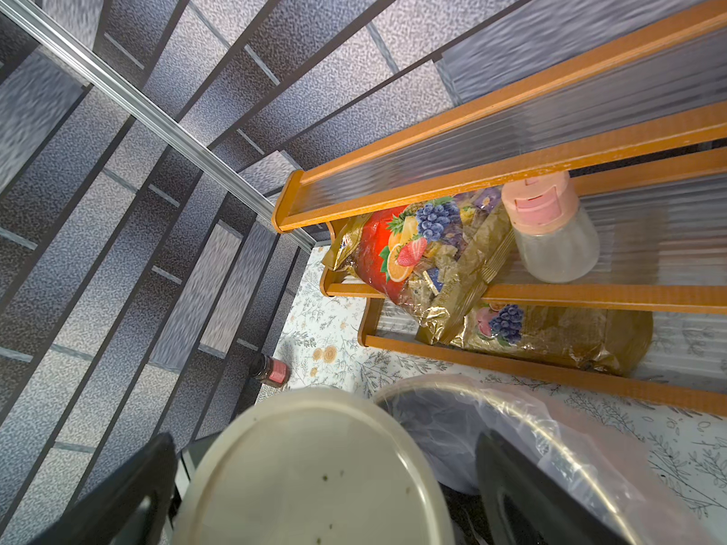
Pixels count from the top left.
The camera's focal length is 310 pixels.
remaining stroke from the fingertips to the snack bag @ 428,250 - 28.7 centimeters
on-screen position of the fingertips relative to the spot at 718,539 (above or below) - above
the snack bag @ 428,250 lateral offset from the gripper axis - 12.8 centimeters right
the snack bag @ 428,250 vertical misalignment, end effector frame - 5.5 centimeters down
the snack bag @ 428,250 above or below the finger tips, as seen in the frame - above
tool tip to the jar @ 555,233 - 27.8 centimeters
